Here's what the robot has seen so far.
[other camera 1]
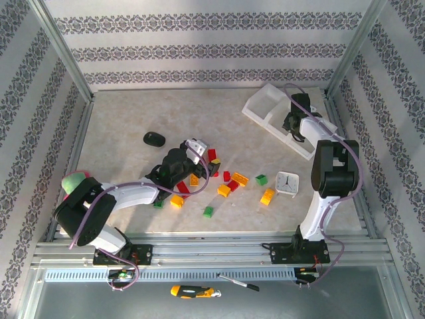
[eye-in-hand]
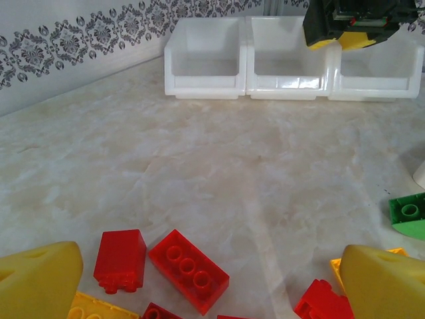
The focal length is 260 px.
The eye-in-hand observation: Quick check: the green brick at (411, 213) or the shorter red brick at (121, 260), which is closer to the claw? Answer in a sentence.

The shorter red brick is nearer.

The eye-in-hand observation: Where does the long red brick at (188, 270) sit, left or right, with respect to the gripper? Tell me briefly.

Left.

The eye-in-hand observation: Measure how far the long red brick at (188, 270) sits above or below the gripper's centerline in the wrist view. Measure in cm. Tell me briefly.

Estimate: 10.1 centimeters down.

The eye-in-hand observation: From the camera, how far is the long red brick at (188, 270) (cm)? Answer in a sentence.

It's roughly 21.2 centimeters from the lens.

